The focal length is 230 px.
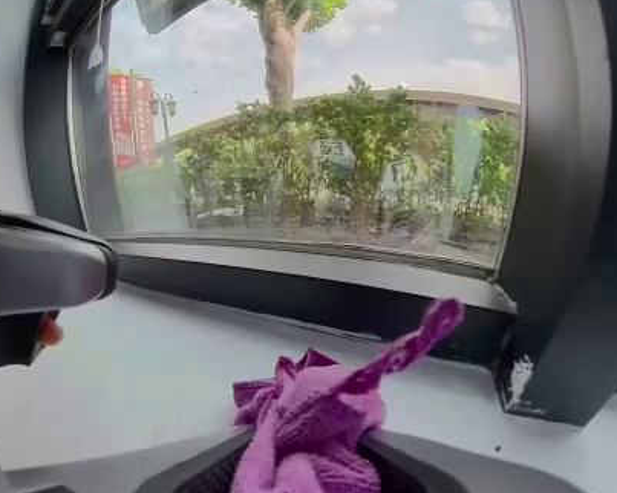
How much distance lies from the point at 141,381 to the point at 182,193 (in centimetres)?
31.5

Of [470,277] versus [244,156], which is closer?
[470,277]

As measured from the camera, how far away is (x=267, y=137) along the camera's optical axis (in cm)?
28.6

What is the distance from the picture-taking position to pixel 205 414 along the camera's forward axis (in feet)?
0.372

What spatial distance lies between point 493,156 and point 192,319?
0.340m

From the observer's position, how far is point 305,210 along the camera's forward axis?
28.3 cm

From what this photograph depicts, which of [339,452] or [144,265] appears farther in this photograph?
[144,265]

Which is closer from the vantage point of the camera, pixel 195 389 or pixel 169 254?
pixel 195 389

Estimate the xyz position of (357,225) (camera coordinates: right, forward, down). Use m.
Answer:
(0.054, 0.259, -0.024)

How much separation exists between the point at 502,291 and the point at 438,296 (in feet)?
0.249

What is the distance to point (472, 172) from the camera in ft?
0.649

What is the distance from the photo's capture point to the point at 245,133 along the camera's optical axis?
0.298 meters

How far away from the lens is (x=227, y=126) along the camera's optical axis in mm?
307

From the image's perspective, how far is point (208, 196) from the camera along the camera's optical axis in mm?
347

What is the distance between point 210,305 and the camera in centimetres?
24.9

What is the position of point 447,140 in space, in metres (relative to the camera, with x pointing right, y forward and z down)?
(0.129, 0.203, -0.107)

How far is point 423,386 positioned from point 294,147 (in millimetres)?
272
